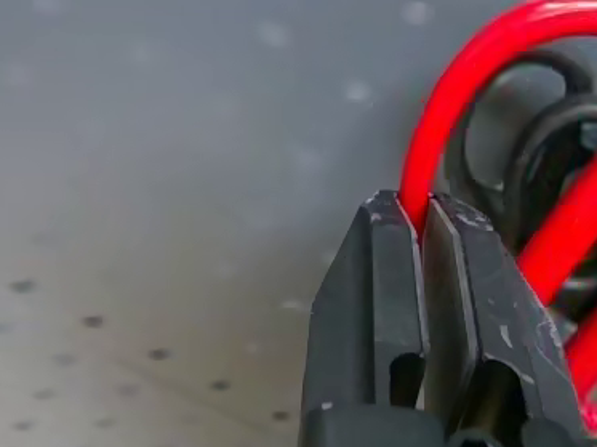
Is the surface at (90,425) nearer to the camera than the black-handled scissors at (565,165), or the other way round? It's the black-handled scissors at (565,165).
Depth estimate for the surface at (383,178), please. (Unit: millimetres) About 157 millimetres from the camera.
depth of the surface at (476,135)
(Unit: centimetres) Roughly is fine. Around 13 centimetres.
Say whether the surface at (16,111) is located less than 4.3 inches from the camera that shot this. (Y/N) N
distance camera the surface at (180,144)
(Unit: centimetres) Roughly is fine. I'd say 16 centimetres.
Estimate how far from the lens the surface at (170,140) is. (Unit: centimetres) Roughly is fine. Depth: 16 centimetres.
